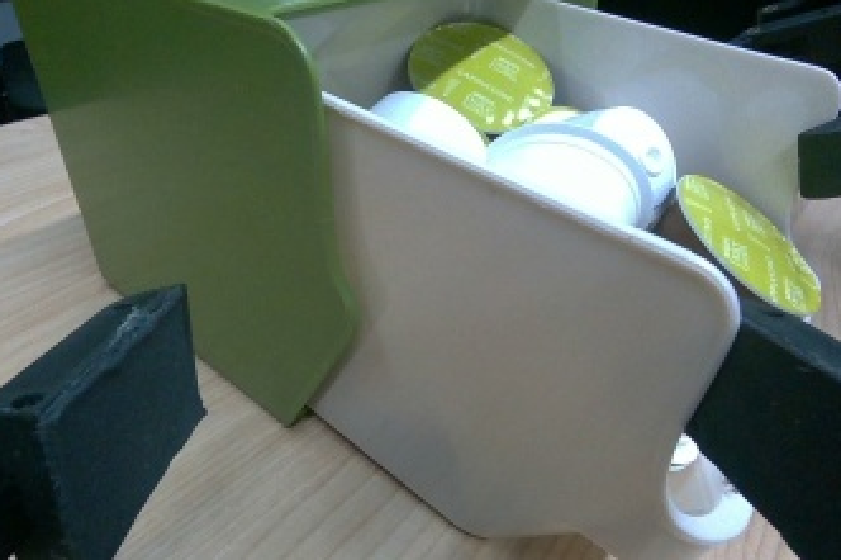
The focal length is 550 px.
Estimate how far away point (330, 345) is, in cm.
14.6
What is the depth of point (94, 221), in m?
0.21
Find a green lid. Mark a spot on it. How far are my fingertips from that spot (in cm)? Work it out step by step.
Where the fingertips would meet: pixel (432, 333), depth ≈ 11.4 cm
Green lid: pixel (477, 67), depth ≈ 19.5 cm
Ahead = object depth − fingertip depth = 19.5 − 11.4 = 8.1 cm
Right of the fingertips ≈ 2.3 cm
Down from the fingertips ≈ -8.9 cm
Distance = √(ahead² + right² + down²) = √(8.1² + 2.3² + (-8.9)²) = 12.3 cm
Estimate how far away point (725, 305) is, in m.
0.07
